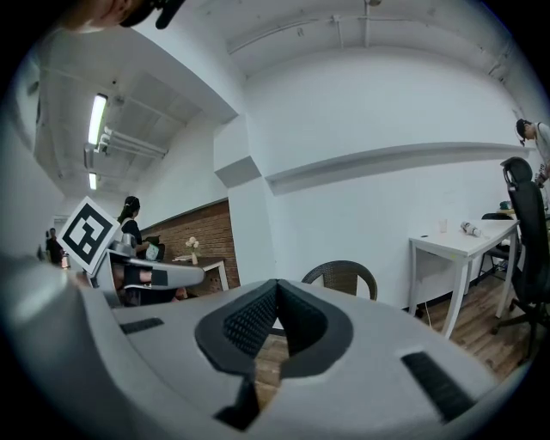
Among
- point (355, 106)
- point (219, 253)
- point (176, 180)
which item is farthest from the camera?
point (176, 180)

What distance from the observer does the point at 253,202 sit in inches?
44.74

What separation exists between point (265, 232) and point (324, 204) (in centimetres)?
55.5

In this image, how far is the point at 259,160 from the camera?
111.3 cm

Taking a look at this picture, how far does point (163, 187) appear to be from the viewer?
2.041m

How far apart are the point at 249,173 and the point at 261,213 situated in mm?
377

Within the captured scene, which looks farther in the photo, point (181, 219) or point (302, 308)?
point (181, 219)

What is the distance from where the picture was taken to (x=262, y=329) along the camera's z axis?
0.256 ft

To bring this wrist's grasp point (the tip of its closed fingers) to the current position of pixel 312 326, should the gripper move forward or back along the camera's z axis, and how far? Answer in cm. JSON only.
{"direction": "back", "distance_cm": 4.3}

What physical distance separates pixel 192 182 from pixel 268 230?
141.0cm

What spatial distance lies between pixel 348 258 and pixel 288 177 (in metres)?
0.909

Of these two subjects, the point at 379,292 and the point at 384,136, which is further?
the point at 379,292

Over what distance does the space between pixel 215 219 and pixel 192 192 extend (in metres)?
0.538

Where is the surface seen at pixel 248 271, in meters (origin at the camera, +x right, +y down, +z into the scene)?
(-0.257, 0.505, 1.144)

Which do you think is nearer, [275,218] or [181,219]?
[275,218]

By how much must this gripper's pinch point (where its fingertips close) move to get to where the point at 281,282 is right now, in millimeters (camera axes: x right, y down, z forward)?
(11, 0, -8)

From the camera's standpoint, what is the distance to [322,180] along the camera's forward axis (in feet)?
3.573

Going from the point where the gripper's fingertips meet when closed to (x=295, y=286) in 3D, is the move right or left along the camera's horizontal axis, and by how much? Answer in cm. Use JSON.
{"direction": "right", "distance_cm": 2.1}

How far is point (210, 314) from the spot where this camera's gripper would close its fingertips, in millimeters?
59

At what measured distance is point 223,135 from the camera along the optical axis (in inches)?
43.72

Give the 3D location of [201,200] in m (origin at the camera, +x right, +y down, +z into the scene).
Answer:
(-0.961, -0.211, 1.527)

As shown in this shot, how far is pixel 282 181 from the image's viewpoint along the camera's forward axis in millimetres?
1237

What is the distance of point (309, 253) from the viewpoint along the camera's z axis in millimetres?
1120

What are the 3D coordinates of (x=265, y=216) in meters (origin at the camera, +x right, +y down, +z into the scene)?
(-0.095, 0.000, 1.089)

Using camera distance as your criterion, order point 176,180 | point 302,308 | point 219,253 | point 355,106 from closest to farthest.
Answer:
point 302,308 < point 355,106 < point 219,253 < point 176,180

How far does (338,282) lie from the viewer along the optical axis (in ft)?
3.054

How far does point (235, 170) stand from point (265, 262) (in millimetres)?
852
